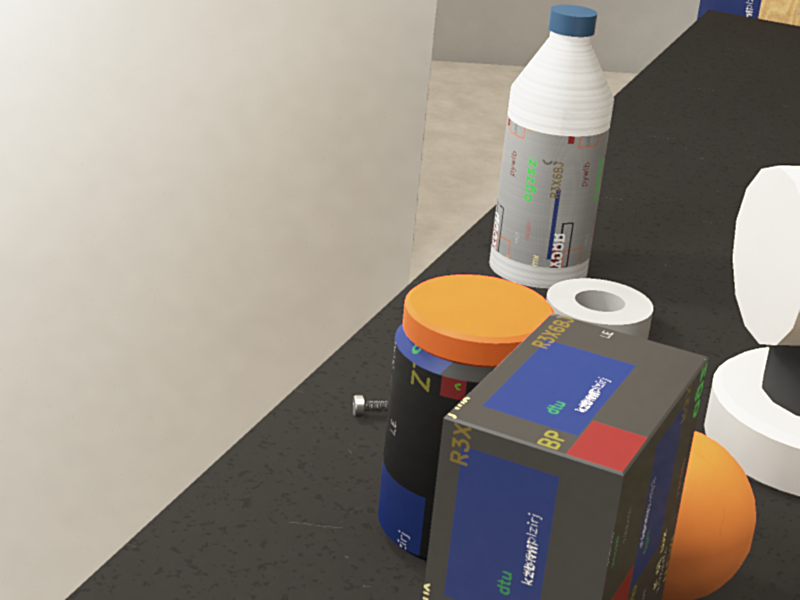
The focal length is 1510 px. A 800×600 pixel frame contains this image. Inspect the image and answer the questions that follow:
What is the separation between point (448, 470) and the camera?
0.502m

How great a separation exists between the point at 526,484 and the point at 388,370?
393 millimetres

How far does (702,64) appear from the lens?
154.6cm

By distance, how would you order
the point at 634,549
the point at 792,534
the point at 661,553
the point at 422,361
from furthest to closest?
the point at 792,534 → the point at 422,361 → the point at 661,553 → the point at 634,549

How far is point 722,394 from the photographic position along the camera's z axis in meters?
0.818

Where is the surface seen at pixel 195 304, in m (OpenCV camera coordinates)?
(-0.202, 0.004, 1.490)

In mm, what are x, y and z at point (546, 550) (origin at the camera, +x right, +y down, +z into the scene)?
(48, 82, 495)

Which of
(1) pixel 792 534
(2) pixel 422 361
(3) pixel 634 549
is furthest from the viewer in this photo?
(1) pixel 792 534

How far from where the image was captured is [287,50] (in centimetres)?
154.5

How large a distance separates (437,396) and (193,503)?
0.148 m

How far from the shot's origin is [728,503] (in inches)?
26.01

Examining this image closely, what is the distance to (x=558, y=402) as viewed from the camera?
0.511 m

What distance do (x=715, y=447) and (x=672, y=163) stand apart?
610 millimetres

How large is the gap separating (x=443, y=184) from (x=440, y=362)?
7.901 ft

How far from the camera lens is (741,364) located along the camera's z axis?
2.785 ft

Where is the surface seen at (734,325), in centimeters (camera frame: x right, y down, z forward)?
(21.7, 1.7, 97.9)

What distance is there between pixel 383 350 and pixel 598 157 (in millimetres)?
200

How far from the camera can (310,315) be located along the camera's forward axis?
5.833ft

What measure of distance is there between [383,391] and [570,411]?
0.357 meters

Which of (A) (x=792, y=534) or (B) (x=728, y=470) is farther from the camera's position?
(A) (x=792, y=534)

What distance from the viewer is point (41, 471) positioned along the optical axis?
1.294 meters

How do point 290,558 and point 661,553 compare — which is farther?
point 290,558
